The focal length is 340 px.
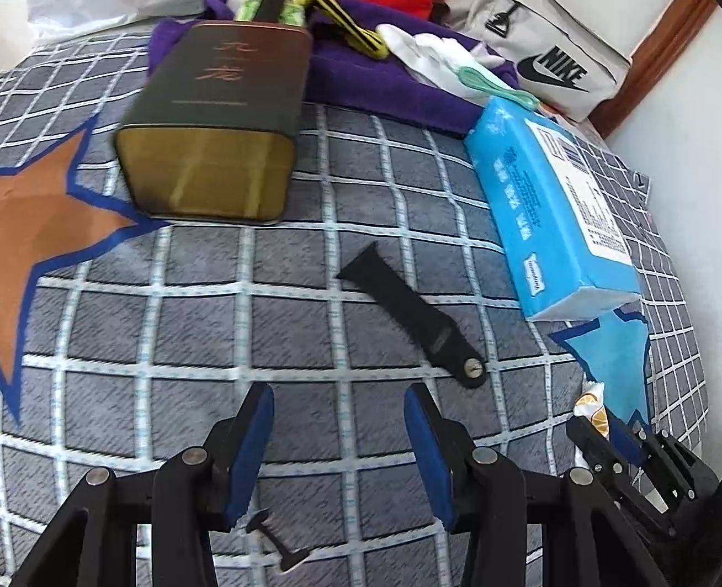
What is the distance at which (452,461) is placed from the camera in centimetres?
7.5

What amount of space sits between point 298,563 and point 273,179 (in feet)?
0.534

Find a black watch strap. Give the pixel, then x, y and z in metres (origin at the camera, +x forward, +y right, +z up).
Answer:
[411,319], at (0.169, 0.025, -0.013)

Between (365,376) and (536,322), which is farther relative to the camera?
(536,322)

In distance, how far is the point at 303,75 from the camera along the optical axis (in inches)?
5.48

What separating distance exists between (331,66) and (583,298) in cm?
21.5

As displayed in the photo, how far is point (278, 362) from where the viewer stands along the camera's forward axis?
138mm

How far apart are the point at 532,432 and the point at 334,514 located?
4.70 inches

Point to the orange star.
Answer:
(18, 229)

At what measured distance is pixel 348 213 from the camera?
0.603ft

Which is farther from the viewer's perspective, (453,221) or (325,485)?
(453,221)

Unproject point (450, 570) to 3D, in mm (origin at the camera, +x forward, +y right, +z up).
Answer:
(120, 46, -133)

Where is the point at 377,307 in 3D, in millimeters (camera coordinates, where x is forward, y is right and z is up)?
(166, 8, -7)

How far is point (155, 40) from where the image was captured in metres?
0.150

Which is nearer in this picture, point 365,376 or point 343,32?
point 365,376

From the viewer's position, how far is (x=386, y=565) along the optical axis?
114 mm

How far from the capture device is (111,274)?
128 mm

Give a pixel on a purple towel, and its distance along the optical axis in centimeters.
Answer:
(372, 82), 20.5 centimeters

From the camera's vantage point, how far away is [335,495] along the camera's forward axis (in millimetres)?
123

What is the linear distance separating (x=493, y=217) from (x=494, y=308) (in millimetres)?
73

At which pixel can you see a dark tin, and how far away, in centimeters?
(217, 125), 10.6 centimeters
